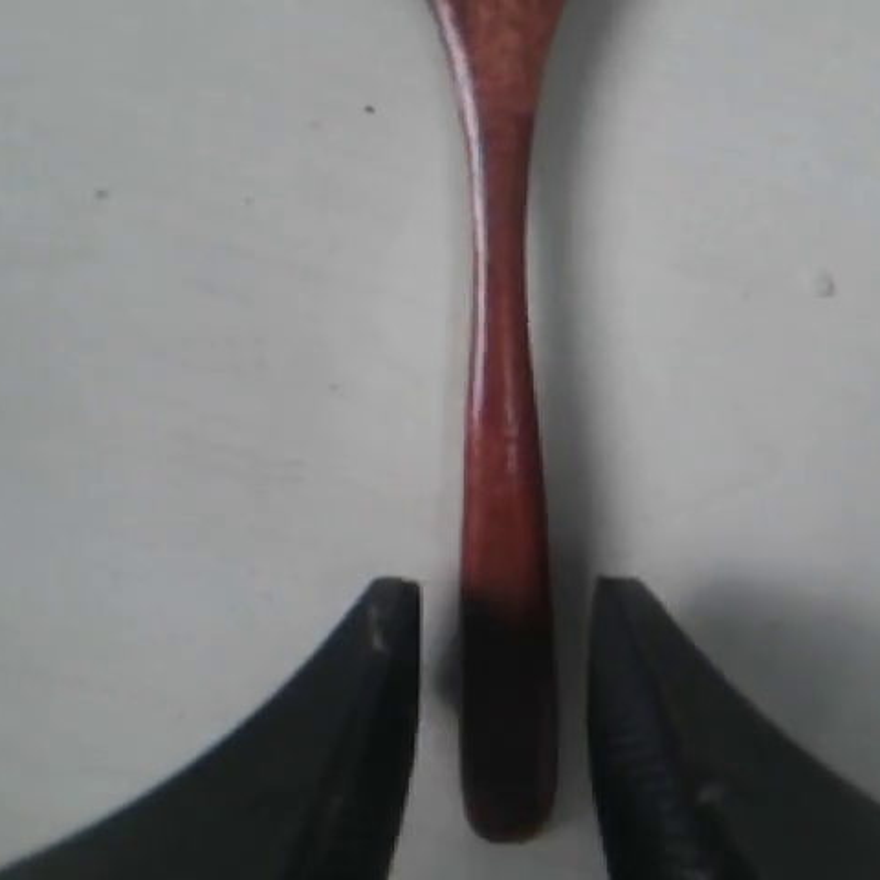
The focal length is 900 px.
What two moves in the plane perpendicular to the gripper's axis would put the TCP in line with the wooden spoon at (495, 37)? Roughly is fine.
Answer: The move is 0 centimetres left and 8 centimetres up.
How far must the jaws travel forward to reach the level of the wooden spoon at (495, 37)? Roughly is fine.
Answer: About 3 centimetres.
